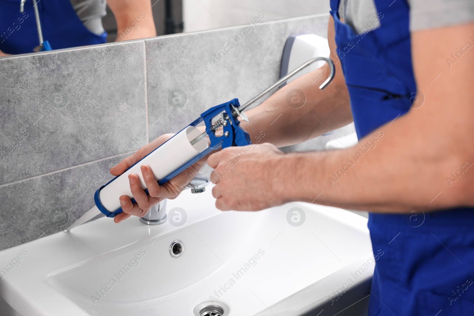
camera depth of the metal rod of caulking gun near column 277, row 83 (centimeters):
100.8
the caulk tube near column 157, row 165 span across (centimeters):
4.7
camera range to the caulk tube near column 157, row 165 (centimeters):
113.6
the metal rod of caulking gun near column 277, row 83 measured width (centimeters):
0.7
